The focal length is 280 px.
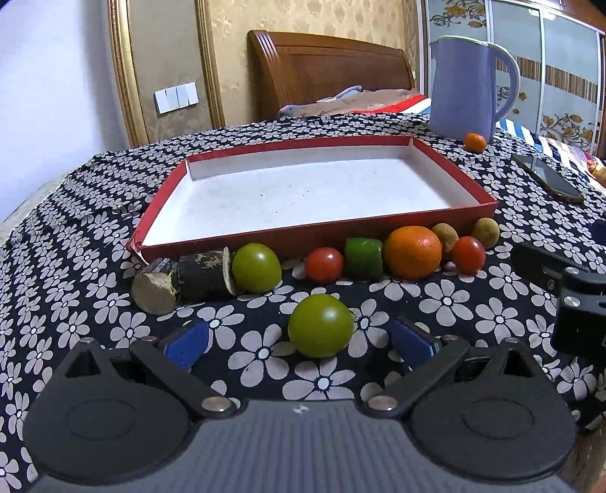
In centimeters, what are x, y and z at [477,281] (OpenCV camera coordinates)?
(13.0, 2.1, 17.8)

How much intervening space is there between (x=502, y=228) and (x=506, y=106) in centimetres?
41.3

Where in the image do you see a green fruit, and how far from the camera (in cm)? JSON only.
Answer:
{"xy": [256, 267], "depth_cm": 18.8}

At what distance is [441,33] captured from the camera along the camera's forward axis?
2390 mm

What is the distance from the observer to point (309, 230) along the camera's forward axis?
0.203m

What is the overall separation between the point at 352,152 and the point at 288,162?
0.088 meters

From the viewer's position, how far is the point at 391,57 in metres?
1.890

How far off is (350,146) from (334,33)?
1.662 m

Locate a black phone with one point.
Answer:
[548, 176]

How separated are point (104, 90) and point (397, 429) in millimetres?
1179

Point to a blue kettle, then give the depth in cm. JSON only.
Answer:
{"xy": [467, 87], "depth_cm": 43.1}

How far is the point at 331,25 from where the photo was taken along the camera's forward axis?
4.515 feet

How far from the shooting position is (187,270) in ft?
0.598

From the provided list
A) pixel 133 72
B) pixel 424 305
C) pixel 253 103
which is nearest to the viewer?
pixel 424 305

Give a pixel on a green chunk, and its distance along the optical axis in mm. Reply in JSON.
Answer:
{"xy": [363, 258], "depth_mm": 191}

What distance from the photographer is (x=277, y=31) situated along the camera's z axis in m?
1.127

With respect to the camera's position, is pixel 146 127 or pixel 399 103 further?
pixel 399 103

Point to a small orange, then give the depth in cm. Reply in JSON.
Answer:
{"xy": [475, 143], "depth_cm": 42.2}

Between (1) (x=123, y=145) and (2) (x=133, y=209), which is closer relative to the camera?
(2) (x=133, y=209)

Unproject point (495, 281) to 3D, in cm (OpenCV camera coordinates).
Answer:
(14.6, 2.2, 17.5)

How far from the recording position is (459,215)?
214 millimetres

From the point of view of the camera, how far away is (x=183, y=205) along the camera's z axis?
0.307 m
